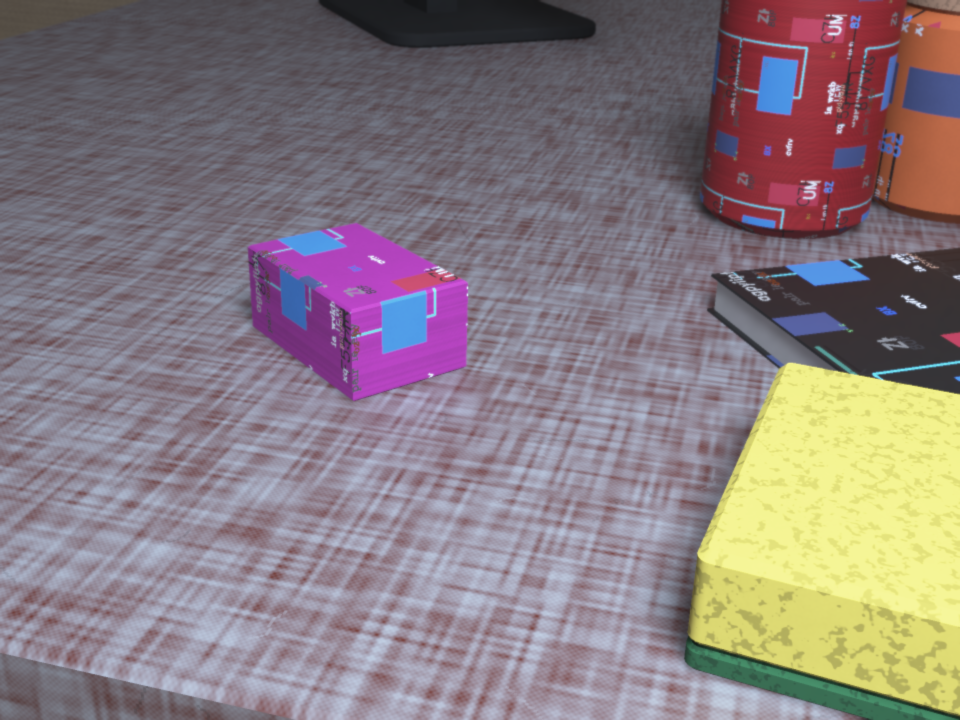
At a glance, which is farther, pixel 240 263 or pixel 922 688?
pixel 240 263

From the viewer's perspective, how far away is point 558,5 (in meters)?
1.019

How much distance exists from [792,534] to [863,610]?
0.022 m

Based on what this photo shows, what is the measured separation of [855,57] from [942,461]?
0.772 feet

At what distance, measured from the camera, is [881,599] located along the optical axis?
0.222 metres

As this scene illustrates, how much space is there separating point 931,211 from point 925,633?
0.330 meters

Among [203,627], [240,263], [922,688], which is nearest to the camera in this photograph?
[922,688]

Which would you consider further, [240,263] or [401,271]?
[240,263]

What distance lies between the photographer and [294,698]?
23.5cm

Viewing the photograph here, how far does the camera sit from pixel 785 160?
1.541ft

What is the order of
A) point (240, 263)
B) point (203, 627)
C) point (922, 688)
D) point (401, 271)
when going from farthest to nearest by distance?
point (240, 263) > point (401, 271) > point (203, 627) > point (922, 688)

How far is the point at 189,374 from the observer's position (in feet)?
1.190

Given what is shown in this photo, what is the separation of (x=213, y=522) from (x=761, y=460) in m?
0.134

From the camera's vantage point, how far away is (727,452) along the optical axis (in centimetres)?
32.8

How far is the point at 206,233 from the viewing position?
1.567ft

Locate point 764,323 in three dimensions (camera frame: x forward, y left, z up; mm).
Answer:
(386, -94, 12)

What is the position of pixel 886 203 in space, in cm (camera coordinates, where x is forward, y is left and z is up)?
(52.3, -18.2, 7.0)

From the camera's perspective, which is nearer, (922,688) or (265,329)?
(922,688)

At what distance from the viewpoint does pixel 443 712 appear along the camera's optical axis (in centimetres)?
23.2

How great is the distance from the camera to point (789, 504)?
24.9 centimetres

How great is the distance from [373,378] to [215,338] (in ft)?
0.224

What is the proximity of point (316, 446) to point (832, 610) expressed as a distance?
0.153 metres

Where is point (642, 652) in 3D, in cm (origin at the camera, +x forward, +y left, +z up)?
(25.0, -3.5, -6.3)
